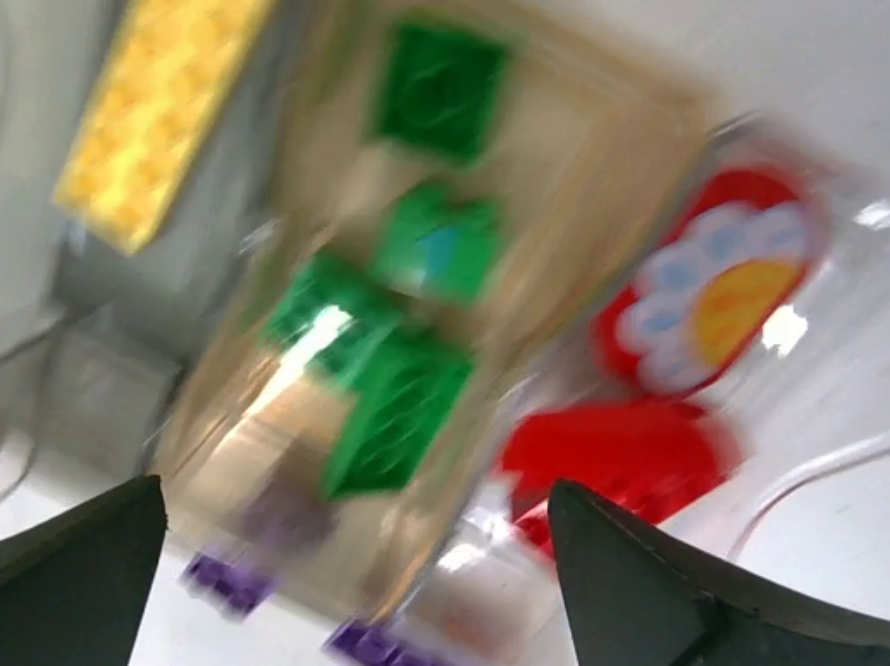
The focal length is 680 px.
- Of the yellow lego seen at (179, 50) or the green brick seen at (443, 78), which would a left-moving sweep hit last?
= the yellow lego
- With the least rotation, the arm should get the yellow lego seen at (179, 50) off the edge of the image. Should the camera yaw left or right?
= right
